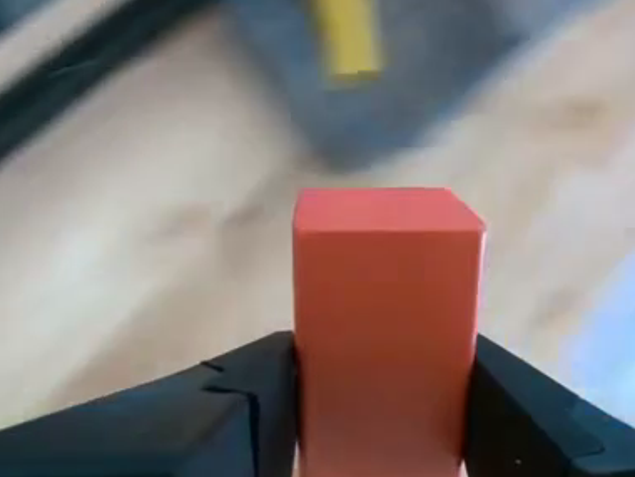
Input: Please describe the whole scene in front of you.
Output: My dark gripper fingers are at the bottom of the view, with a smooth red block between them. Behind it is a blurred, pale wooden-looking surface, with a dark grey-blue shape and something yellow near the top. A black strip crosses the upper left corner, and there is a pale blue patch at the right edge.
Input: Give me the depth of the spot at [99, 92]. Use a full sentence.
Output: The spot at [99, 92] sits 28 centimetres from the camera.
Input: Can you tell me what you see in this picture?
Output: A red rectangular block is held between two dark gripper fingers, above a blurry, light wood-coloured surface.
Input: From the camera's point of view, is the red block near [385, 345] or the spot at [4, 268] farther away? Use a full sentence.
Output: Measured from the camera, the farther of the spot at [4, 268] and the red block near [385, 345] is the spot at [4, 268].
